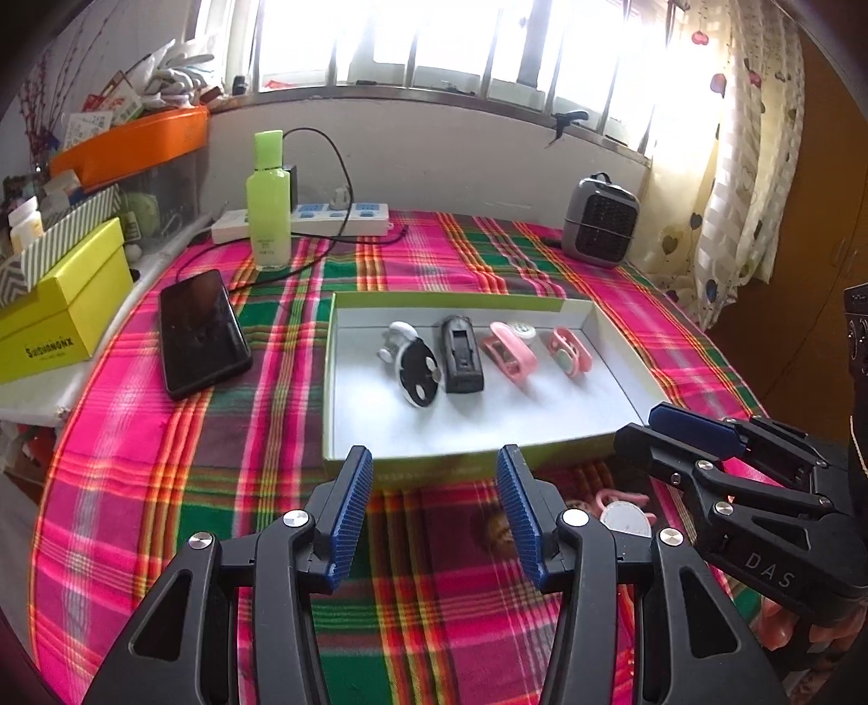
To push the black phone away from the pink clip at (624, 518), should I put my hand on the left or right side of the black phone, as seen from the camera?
right
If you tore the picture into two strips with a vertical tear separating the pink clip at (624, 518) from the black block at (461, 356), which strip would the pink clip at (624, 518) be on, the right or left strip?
right
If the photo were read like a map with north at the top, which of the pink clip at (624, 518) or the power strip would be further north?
the power strip
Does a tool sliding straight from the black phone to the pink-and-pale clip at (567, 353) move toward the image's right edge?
yes
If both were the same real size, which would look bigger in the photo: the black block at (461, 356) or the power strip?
the black block
